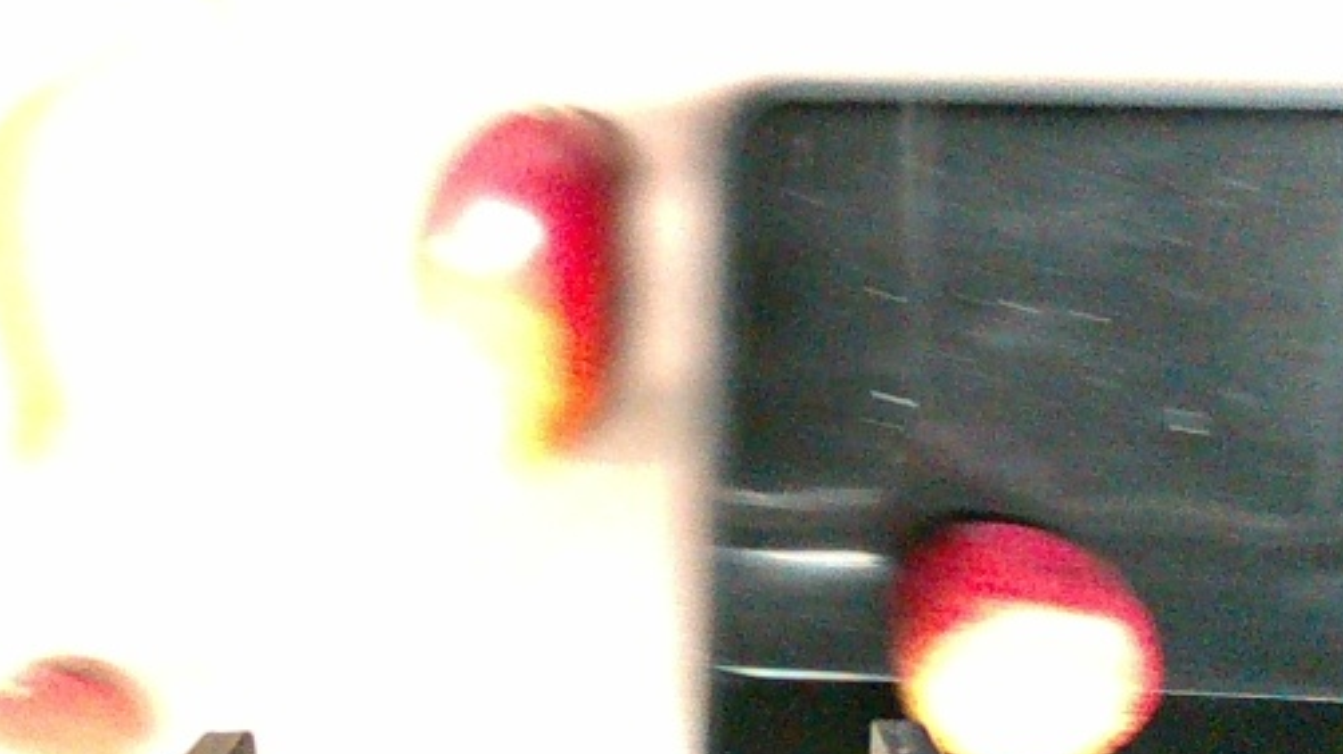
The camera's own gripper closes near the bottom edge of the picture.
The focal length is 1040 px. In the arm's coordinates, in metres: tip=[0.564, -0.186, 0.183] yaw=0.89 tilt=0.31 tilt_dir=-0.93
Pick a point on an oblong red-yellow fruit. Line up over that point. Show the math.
Oblong red-yellow fruit: pixel (1023, 645)
Spot straight below the gripper: (648, 324)
Offset right in the picture ≈ 0.116 m
Offset up in the picture ≈ -0.084 m
Picture right, in the arm's axes = (cos(yaw), sin(yaw)) = (cos(0.89), sin(0.89)) = (0.629, 0.777)
Picture up, in the arm's axes = (-sin(yaw), cos(yaw)) = (-0.777, 0.629)
Move = offset right × picture right + offset up × picture up = 0.116 × (0.629, 0.777) + (-0.084) × (-0.777, 0.629) = (0.138, 0.037) m
New position = tip + move = (0.564, -0.186) + (0.138, 0.037) = (0.702, -0.149) m
Length of the move = √(0.138² + 0.037²) = 0.143 m
Lined up already (within 0.02 m)? 0.143 ≥ 0.02, so no
